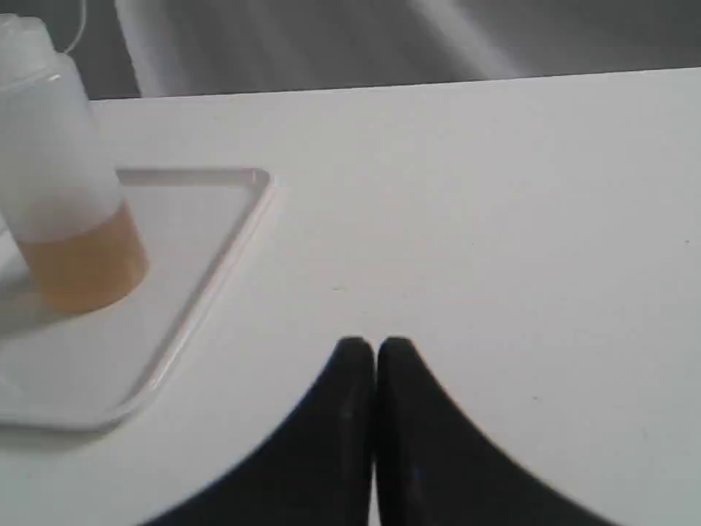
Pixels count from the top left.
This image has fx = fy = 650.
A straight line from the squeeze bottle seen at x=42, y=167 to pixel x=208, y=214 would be 15 cm long.
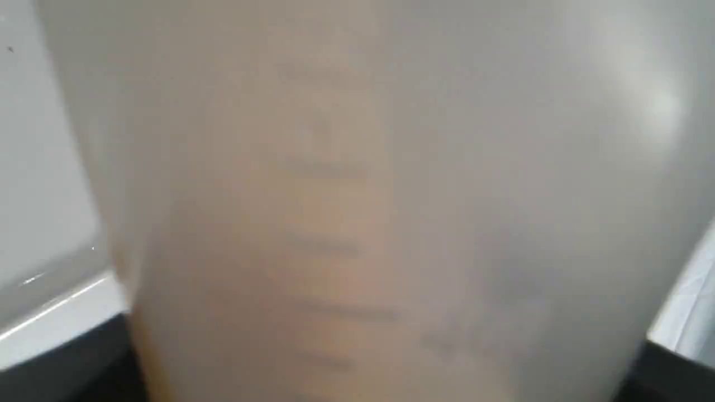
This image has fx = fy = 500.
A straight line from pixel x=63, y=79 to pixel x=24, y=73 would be 2 cm long.
